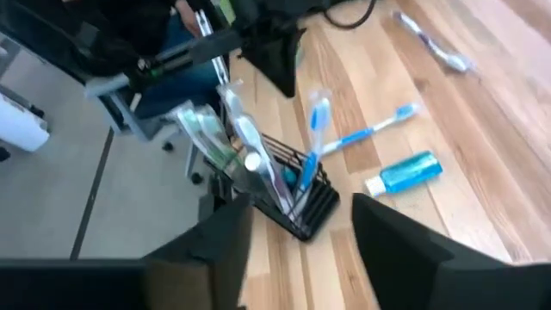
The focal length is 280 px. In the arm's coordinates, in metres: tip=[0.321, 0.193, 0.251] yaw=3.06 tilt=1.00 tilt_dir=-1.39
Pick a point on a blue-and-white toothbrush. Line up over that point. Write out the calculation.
Blue-and-white toothbrush: pixel (408, 110)
Spot straight below the gripper: (373, 294)
Error right in the picture ≈ 0.093 m
Error up in the picture ≈ 0.230 m
Picture right, in the arm's axes = (cos(yaw), sin(yaw)) = (cos(3.06), sin(3.06)) = (-0.997, 0.082)
Picture up, in the arm's axes = (-sin(yaw), cos(yaw)) = (-0.082, -0.997)
Move = error right · picture right + error up · picture up = 0.093 · (-0.997, 0.082) + 0.230 · (-0.082, -0.997) = (-0.112, -0.222) m
Goal = tip + move = (0.321, 0.193) + (-0.112, -0.222) = (0.209, -0.029) m
Distance to move = √((-0.112)² + (-0.222)²) = 0.249 m
Lined up before the move (within 0.02 m)? 0.249 ≥ 0.02, so no
